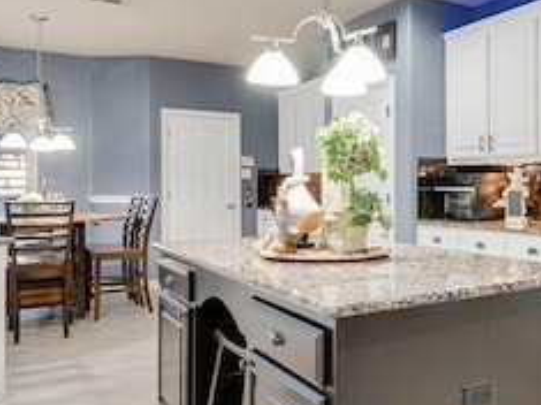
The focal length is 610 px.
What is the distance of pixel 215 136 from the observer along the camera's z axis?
7717 mm

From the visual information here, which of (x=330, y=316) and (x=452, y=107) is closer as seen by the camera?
(x=330, y=316)

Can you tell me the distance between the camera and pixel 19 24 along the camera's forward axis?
624cm

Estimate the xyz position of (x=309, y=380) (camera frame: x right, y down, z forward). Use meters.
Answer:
(0.11, 0.45, 1.55)

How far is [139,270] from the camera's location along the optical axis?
6.11 metres

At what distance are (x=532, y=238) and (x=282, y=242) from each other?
6.20 feet

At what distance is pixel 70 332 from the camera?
5.30 m

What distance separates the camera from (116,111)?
7533 mm

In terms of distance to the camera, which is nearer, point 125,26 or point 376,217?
point 376,217

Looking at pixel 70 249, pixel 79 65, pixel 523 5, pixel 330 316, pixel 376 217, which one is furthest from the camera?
pixel 79 65

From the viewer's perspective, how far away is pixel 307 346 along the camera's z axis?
1542 mm

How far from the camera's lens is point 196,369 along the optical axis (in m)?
2.69

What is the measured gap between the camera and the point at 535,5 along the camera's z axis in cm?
375

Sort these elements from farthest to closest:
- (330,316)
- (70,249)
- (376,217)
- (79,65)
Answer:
(79,65)
(70,249)
(376,217)
(330,316)

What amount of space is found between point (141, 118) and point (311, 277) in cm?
591

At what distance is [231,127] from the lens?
7.79 metres

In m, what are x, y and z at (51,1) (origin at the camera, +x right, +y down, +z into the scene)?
(-1.66, -1.62, 5.35)

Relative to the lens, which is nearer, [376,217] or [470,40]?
[376,217]

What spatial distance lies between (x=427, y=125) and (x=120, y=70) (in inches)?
164

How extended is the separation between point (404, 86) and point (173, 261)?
2.58m

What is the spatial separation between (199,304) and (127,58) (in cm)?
543

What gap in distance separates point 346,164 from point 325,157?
0.08m

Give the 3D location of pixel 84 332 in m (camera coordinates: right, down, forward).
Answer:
(-1.38, 1.02, 5.32)
